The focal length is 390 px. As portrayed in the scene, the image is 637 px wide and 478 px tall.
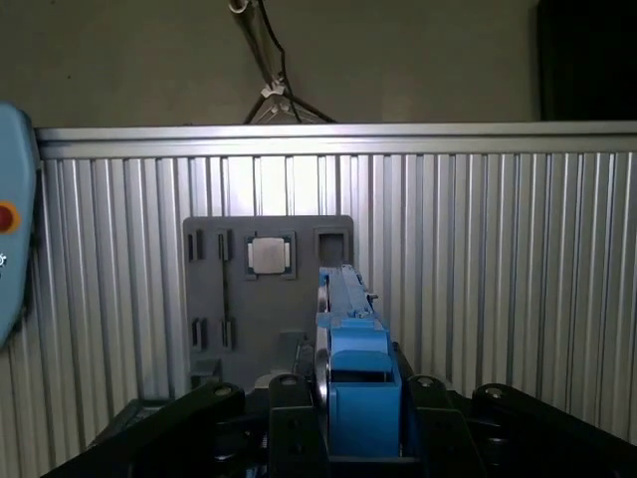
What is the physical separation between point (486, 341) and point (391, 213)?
204 mm

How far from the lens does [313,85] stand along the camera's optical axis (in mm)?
1225

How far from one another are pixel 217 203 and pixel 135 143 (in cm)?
12.4

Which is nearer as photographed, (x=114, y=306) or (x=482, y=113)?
(x=114, y=306)

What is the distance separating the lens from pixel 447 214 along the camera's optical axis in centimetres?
48.5

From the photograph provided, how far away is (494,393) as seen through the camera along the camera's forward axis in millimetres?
112

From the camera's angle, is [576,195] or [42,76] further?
[42,76]

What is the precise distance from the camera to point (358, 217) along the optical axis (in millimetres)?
485

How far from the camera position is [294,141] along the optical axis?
47.5 centimetres

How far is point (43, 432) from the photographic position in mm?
506

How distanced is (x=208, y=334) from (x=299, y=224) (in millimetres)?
177

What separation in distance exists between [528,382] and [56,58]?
1.525 metres

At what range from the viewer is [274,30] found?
1.215m

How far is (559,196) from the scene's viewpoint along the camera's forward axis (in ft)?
1.595

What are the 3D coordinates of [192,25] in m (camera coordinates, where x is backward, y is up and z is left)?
(-1.216, 0.681, 0.396)

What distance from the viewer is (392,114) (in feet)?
4.061

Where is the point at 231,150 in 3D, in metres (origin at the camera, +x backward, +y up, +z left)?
(-0.475, 0.112, 0.106)

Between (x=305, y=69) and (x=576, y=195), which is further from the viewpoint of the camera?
(x=305, y=69)

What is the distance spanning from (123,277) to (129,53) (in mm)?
1035

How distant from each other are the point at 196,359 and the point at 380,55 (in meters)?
1.094

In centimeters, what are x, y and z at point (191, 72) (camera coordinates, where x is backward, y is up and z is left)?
(-122.7, 53.9, 40.1)
